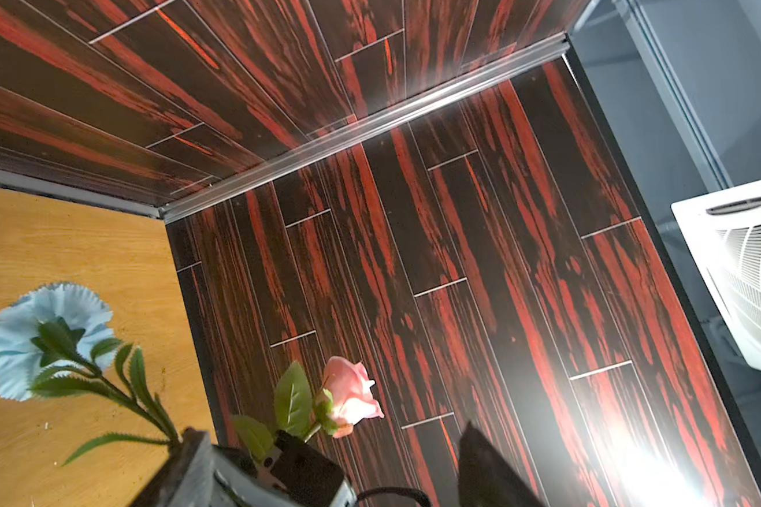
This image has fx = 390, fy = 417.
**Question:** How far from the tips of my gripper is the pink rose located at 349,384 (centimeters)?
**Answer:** 25.8

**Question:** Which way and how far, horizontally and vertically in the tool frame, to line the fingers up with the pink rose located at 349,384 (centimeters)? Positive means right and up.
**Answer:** 2.0, -18.1

